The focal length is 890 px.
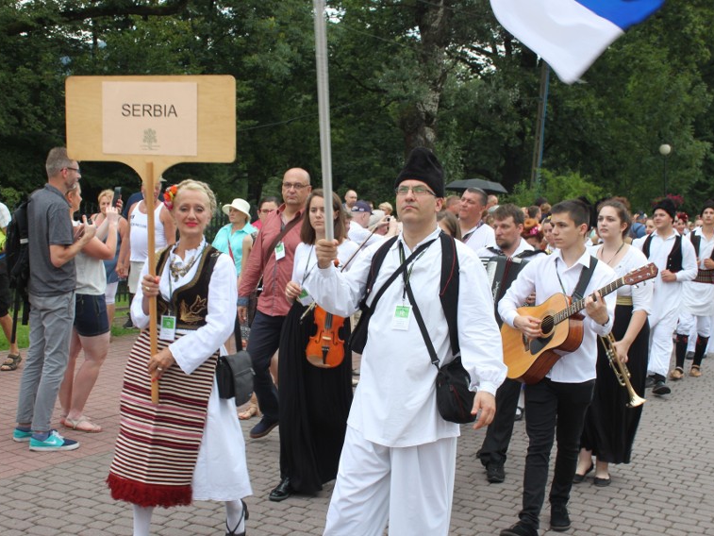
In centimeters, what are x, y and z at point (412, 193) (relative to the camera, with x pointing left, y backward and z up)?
(-26, -418, 35)

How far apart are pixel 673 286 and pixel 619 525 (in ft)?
19.0

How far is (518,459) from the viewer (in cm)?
744

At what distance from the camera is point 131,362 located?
477 cm

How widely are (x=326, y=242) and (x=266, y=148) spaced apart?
93.4 ft

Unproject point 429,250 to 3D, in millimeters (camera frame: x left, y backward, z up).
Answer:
(-334, -4113, 80)

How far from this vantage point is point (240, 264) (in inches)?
384

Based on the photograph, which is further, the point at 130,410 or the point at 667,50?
the point at 667,50

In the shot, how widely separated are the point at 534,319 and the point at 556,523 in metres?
1.33

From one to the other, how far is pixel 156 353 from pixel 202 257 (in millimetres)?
565

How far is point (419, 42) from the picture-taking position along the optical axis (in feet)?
94.2

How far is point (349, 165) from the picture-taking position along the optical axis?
109 feet

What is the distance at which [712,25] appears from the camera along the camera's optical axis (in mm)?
32899

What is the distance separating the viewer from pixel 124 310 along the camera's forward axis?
565 inches

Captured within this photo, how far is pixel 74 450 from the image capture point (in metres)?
6.96

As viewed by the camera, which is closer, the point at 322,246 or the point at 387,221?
the point at 322,246

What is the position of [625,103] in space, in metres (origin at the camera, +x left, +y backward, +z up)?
(-8.79, -29.26, 5.38)

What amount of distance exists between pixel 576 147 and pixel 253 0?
15.3 m

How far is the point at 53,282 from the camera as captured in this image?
6861 millimetres

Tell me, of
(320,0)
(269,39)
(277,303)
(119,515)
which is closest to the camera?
(320,0)

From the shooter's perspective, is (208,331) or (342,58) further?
(342,58)

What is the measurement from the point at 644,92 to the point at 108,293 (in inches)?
817

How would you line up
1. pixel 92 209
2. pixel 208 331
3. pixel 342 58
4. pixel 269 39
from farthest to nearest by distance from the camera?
pixel 342 58 → pixel 269 39 → pixel 92 209 → pixel 208 331
